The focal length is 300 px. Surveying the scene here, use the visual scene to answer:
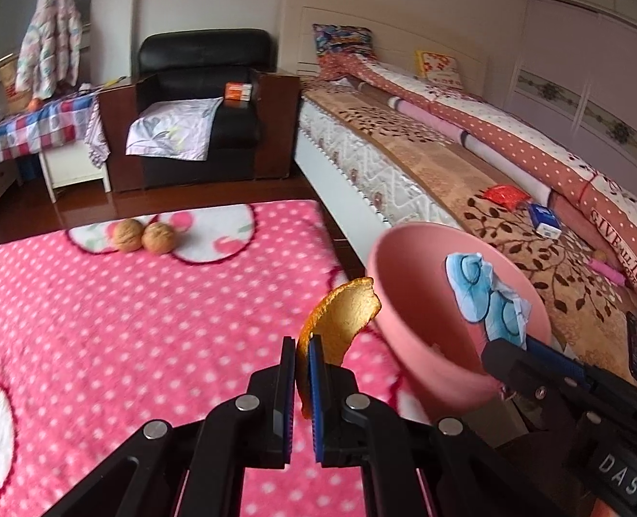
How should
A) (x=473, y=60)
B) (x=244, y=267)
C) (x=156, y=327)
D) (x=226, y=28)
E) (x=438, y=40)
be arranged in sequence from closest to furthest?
(x=156, y=327)
(x=244, y=267)
(x=226, y=28)
(x=438, y=40)
(x=473, y=60)

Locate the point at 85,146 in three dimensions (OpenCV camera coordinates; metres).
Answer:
(-1.089, -0.552, 1.016)

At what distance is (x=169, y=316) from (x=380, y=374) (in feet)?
0.603

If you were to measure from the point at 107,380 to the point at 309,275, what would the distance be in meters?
0.209

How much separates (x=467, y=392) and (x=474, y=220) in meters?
0.373

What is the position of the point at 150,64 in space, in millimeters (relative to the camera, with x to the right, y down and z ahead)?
(-934, -1132, 1235)

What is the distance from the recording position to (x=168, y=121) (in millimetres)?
1075

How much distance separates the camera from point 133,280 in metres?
0.253

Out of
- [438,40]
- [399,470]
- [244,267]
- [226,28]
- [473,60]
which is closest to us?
[399,470]

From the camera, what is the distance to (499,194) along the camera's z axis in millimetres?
495

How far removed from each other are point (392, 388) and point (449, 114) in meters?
0.877

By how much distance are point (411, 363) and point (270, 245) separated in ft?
0.620

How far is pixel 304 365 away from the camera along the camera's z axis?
11.2 cm

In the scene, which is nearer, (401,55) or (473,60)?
(401,55)

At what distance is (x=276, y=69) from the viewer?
4.918ft

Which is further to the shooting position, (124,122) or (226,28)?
(226,28)

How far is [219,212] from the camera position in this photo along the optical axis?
1.113 ft

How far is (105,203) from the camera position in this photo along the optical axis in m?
1.153

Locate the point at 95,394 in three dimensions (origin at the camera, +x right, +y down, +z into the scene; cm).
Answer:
(-16.9, 10.2, 16.2)

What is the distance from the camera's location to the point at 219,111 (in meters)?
1.180

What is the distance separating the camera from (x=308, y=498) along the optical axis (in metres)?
0.143

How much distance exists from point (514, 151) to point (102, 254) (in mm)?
825

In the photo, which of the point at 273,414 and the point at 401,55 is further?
the point at 401,55
